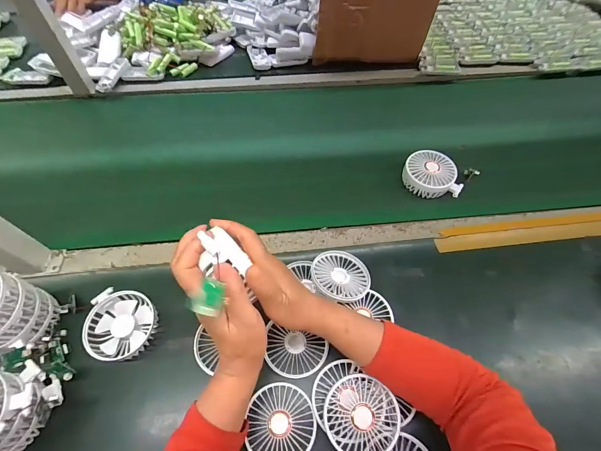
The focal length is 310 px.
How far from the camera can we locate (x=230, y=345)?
287 mm

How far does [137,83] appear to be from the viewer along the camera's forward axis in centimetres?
73.1

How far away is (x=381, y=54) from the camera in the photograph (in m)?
0.74

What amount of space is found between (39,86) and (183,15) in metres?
0.38

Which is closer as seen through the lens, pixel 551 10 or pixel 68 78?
pixel 68 78

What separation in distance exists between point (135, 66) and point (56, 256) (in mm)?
491

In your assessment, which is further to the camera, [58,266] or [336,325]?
[58,266]

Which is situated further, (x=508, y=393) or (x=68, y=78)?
(x=68, y=78)

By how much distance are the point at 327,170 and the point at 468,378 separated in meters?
0.47

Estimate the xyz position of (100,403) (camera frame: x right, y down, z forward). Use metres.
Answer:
(-0.255, 0.227, 0.397)

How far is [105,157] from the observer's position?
66.4cm

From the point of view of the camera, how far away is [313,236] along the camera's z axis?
0.52 m

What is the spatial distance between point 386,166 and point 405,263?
0.20 m

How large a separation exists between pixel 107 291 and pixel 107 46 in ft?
2.07

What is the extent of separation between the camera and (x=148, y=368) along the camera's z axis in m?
0.42

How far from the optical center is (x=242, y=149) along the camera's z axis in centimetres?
75.0

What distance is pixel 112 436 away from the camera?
38.0cm

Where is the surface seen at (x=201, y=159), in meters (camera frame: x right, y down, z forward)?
(-0.239, -0.159, 0.747)

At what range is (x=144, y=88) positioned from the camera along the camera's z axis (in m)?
0.73

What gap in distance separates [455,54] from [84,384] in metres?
1.02

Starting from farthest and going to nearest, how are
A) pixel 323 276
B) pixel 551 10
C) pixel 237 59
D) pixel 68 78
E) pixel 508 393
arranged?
pixel 551 10, pixel 237 59, pixel 68 78, pixel 323 276, pixel 508 393

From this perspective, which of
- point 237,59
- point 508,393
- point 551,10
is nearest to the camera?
point 508,393

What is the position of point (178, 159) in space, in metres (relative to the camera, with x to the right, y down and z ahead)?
(-0.289, -0.155, 0.734)
